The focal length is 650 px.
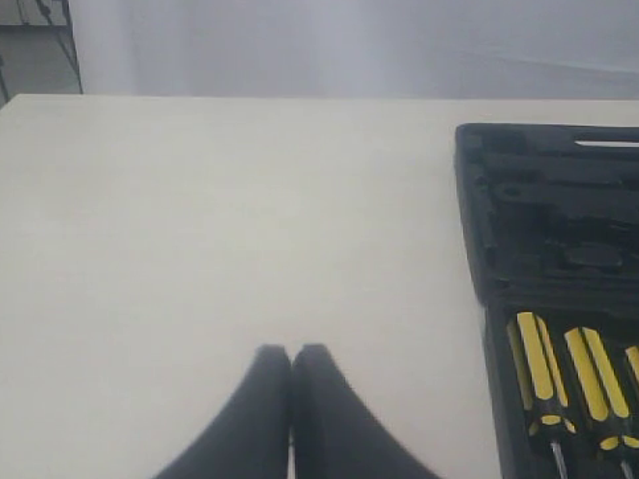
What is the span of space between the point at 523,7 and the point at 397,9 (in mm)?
174

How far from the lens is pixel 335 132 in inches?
24.30

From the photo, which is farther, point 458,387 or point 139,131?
point 139,131

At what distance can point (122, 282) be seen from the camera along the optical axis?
0.43 metres

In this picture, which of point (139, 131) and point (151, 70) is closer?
point (139, 131)

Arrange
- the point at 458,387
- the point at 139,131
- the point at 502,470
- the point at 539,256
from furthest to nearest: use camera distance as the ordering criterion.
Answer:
the point at 139,131, the point at 539,256, the point at 458,387, the point at 502,470

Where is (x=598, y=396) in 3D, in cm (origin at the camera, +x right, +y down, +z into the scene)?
(13.4, 7.5, 32.2)

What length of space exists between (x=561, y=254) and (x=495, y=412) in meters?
0.14

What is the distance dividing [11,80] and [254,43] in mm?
2146

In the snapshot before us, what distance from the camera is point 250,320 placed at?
1.312 feet

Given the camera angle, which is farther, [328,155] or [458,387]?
[328,155]

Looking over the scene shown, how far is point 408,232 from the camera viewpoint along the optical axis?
48.0 cm

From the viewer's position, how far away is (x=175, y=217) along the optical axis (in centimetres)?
49.4

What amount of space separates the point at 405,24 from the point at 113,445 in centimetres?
75.0

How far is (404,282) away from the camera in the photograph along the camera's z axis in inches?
16.93

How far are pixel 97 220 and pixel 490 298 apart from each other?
0.29 meters

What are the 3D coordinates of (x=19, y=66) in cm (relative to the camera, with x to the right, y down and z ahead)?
(-129.8, -74.7, 278.5)

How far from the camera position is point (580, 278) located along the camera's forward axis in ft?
1.31

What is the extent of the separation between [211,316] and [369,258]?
119mm

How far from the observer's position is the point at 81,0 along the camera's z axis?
838 millimetres

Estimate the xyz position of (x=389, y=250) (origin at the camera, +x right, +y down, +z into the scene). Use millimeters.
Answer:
(49, 8, 461)

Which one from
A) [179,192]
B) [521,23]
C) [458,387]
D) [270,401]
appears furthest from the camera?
[521,23]

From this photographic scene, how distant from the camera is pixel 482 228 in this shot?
17.22 inches
